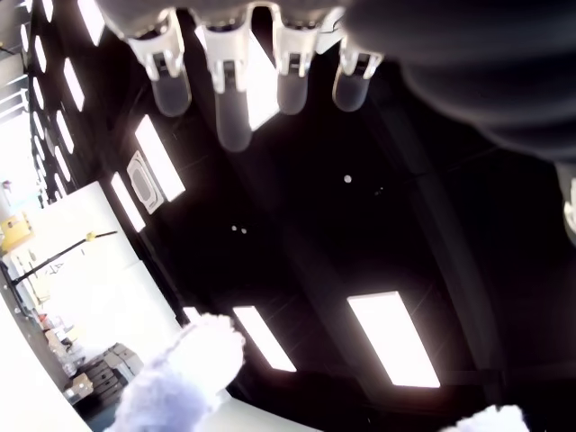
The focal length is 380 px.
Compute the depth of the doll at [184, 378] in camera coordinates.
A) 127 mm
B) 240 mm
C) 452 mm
A)
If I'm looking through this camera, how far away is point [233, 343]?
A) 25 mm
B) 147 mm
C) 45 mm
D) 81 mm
B)
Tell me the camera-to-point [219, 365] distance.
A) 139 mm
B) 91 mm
A)
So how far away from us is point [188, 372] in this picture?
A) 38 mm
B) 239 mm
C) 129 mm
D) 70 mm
C)
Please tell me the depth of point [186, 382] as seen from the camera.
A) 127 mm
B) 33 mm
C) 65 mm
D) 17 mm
A)
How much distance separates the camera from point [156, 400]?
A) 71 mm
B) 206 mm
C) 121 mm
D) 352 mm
C)
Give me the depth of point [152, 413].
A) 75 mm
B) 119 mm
B)
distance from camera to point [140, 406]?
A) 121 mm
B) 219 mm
A)
